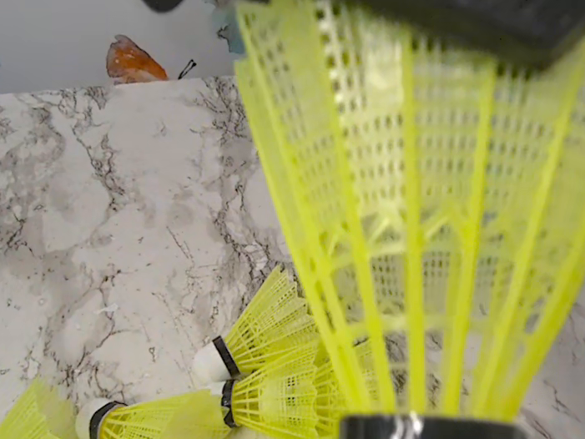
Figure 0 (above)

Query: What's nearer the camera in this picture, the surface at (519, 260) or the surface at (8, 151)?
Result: surface at (519, 260)
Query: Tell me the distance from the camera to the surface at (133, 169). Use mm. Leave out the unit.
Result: 503
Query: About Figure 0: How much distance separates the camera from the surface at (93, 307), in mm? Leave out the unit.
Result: 395
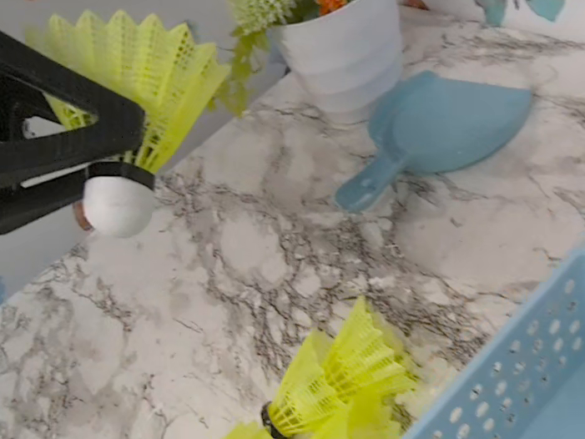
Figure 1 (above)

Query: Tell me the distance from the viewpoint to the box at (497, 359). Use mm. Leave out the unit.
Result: 267
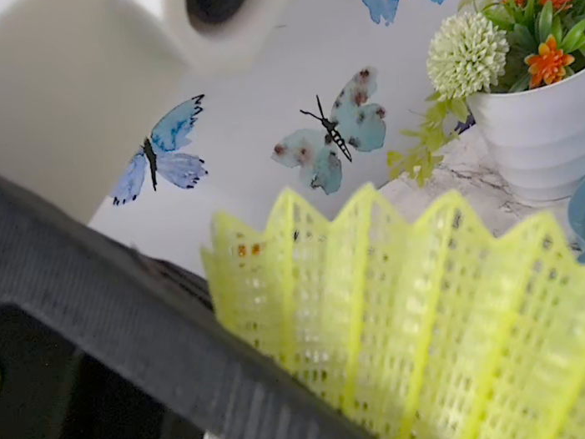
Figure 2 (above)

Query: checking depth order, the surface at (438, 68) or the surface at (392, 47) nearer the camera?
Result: surface at (438, 68)
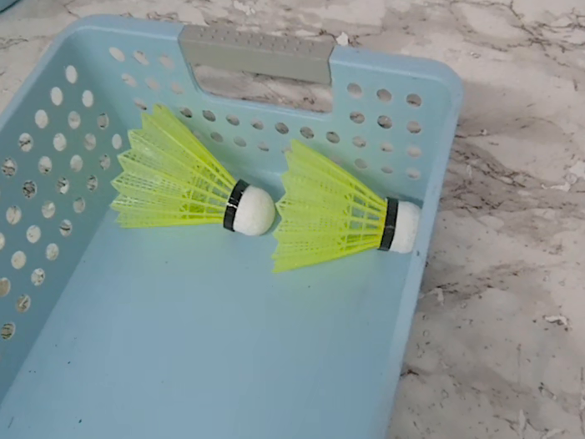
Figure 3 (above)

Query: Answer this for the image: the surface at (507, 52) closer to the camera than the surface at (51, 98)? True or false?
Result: False
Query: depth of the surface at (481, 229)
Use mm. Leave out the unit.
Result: 303
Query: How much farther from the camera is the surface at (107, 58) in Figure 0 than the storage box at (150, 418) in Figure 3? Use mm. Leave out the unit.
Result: 384
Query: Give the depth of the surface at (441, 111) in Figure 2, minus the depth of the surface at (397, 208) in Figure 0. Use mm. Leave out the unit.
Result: 388
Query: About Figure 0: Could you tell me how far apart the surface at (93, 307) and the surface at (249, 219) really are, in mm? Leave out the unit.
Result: 137
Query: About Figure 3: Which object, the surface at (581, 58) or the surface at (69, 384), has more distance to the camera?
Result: surface at (581, 58)
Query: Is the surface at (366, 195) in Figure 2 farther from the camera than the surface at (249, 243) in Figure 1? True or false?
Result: False
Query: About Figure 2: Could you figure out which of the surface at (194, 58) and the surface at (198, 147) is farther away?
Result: surface at (198, 147)
